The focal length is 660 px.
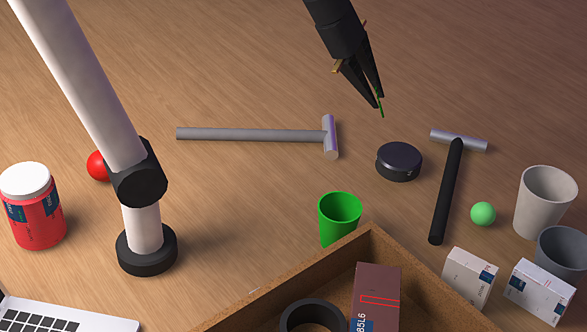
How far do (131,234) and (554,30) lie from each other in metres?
1.209

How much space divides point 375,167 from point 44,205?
0.589 metres

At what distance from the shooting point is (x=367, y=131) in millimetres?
1339

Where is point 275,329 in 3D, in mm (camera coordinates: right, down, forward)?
(-26, 241, 979)

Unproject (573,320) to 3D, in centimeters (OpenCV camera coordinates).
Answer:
(42.9, 23.7, 101.8)

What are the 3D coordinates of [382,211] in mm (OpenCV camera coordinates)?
(157, 81, 1173)

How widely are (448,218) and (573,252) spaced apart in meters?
0.209

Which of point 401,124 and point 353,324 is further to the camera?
point 401,124

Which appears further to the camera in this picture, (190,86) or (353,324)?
(190,86)

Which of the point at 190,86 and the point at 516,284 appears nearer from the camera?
the point at 516,284

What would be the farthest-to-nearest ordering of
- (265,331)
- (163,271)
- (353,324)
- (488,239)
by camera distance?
1. (488,239)
2. (163,271)
3. (265,331)
4. (353,324)

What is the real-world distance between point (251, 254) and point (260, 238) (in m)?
0.036

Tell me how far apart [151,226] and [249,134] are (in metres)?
0.346

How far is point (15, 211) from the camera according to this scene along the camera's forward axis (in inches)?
39.65

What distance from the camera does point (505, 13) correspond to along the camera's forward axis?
1730mm

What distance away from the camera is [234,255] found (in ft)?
3.556

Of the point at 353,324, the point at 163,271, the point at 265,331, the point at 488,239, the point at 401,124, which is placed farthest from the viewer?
the point at 401,124

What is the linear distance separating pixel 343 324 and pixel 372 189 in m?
0.341

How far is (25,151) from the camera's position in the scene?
1250 millimetres

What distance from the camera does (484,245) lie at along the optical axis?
112.5 cm

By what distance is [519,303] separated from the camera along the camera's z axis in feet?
3.381

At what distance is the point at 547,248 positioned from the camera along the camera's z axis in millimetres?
1076

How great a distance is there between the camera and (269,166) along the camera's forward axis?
4.098 ft
